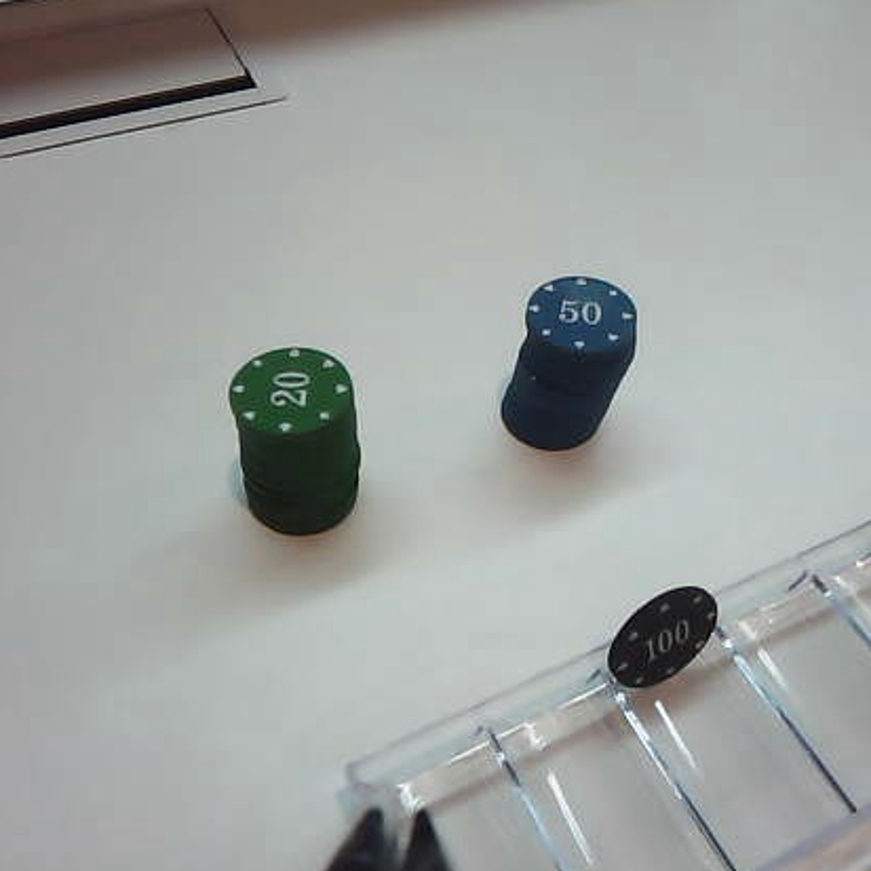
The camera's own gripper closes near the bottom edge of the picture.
The axial distance from the jaws to the black round chip seen at column 667, row 631 is 6 inches.
In the photo, the black round chip seen at column 667, row 631 is found to the right of the gripper.
